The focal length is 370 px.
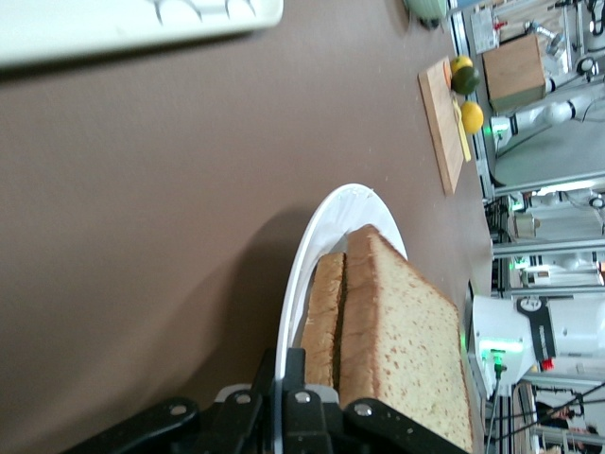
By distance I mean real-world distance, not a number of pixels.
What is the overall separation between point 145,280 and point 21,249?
0.04 meters

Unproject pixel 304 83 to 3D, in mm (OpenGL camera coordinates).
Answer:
(-1, 116, -288)

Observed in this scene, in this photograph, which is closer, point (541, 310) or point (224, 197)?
point (224, 197)

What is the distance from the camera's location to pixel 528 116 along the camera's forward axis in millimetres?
2307

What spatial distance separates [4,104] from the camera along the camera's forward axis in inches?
4.54

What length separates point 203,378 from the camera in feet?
0.55

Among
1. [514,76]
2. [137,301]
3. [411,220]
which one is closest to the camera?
[137,301]

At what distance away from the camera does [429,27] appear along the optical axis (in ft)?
2.68

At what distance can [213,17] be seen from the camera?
200mm

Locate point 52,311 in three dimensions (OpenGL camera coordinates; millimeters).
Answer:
(-83, -26, -119)

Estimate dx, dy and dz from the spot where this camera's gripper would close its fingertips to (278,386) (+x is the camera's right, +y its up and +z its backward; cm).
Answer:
(0.1, 0.6, 3.3)

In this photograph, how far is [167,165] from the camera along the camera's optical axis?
0.17 m

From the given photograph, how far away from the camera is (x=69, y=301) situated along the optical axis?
0.12m

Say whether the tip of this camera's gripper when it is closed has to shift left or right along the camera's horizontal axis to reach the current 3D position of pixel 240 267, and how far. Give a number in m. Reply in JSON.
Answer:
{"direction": "left", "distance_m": 0.025}

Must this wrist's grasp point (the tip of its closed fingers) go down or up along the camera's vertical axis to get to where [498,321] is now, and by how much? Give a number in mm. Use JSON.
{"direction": "down", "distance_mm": 120}

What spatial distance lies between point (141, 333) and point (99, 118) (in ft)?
0.28

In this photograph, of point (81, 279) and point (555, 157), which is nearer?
point (81, 279)

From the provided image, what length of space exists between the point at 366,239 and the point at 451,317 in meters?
0.09

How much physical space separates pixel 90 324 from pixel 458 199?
0.88 m

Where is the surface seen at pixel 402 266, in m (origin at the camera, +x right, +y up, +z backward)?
(0.061, -0.022, -0.230)

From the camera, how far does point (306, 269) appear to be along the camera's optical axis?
0.21 meters

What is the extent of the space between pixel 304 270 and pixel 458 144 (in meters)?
0.80

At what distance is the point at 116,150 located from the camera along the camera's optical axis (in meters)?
0.14

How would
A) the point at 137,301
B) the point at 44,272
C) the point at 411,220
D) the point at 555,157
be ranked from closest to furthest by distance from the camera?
the point at 44,272, the point at 137,301, the point at 411,220, the point at 555,157

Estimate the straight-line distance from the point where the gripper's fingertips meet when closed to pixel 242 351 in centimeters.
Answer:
3.5

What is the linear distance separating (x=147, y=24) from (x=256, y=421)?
16.9 centimetres

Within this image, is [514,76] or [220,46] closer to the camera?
[220,46]
